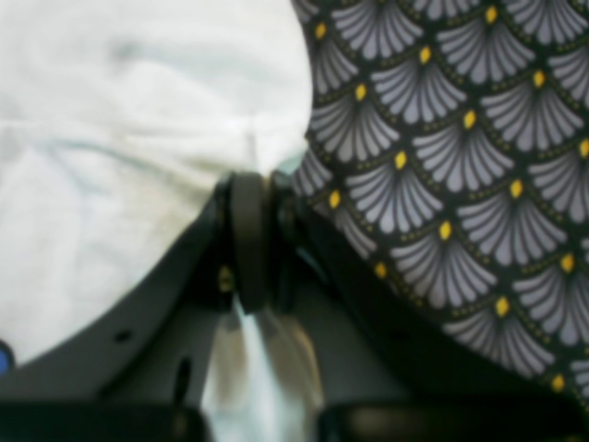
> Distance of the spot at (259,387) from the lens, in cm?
11.1 centimetres
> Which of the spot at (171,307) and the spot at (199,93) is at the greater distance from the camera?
the spot at (199,93)
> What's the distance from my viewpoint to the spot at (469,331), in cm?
12.1 centimetres
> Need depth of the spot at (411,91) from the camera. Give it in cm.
12.9 centimetres
